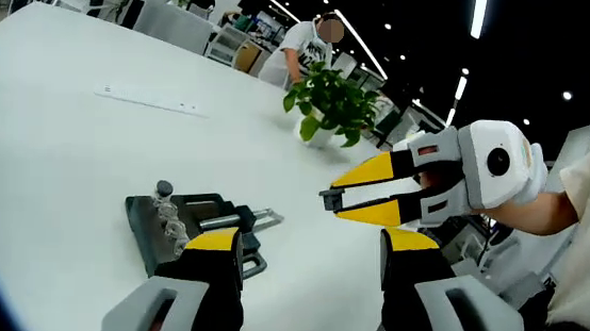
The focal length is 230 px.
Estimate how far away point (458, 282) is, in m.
0.053
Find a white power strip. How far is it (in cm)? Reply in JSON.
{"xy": [136, 95], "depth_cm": 38.8}
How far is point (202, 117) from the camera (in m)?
0.529
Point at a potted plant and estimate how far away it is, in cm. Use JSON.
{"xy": [338, 108], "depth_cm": 78.3}
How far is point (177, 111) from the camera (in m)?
0.462
